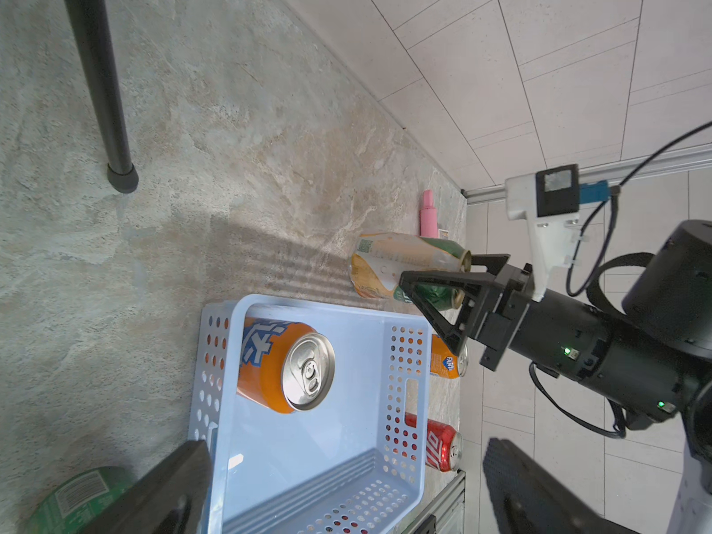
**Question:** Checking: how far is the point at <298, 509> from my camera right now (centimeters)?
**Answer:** I'd estimate 34.4 cm.

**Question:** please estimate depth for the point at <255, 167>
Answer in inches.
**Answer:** 12.5 in or so.

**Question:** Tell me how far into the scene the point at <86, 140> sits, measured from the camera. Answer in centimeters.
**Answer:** Estimated at 21.1 cm.

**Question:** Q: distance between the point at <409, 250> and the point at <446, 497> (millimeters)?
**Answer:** They're about 651 mm apart.

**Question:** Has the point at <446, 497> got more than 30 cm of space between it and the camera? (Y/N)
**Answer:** Y

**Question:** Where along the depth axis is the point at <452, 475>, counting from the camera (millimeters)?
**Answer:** 744 mm.

